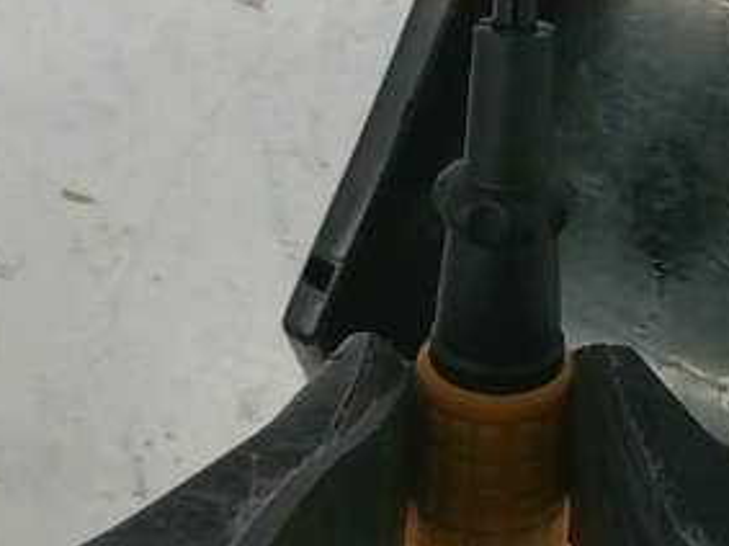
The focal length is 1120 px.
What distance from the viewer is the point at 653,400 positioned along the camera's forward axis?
113 millimetres

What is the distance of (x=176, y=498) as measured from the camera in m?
0.093

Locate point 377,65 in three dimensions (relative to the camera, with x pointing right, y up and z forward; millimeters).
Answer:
(5, 60, 325)

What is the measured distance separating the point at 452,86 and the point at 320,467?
16.8cm

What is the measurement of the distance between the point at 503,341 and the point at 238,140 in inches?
9.21

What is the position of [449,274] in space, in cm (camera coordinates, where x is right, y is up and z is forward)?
(1.0, 0.0, 12.9)

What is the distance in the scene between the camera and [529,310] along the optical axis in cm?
12.7

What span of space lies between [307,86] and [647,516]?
0.872 ft

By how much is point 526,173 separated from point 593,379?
2.4cm

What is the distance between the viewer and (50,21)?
0.369 meters

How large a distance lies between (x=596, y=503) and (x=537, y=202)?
0.035 metres

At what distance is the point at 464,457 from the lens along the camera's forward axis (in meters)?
0.133

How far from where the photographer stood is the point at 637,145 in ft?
0.973

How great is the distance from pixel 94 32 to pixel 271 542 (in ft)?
1.014

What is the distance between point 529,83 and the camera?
11.9cm

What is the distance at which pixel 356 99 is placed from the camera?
1.084 ft

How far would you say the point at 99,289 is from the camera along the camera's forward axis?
1.260 ft

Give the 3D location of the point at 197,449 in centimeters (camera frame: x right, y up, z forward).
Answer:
(-5.3, -5.8, 38.2)
